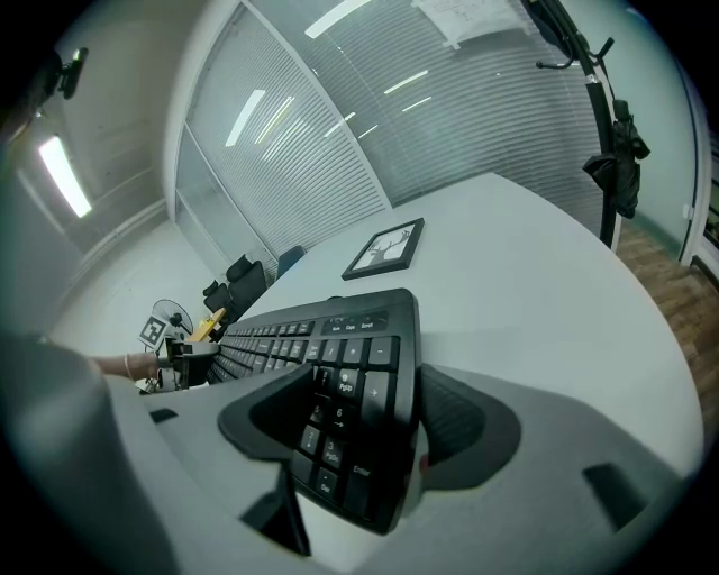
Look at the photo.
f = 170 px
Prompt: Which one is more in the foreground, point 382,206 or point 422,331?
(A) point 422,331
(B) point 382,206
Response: A

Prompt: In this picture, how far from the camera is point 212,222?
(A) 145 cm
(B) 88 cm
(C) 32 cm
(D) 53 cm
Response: A

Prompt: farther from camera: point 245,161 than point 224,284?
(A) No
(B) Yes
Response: A

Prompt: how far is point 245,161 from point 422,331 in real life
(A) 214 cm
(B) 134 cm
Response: B

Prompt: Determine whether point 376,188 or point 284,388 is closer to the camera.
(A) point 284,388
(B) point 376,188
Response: A

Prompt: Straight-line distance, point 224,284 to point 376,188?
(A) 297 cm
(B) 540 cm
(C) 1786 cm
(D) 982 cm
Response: A

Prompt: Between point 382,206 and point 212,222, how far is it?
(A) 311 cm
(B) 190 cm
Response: B

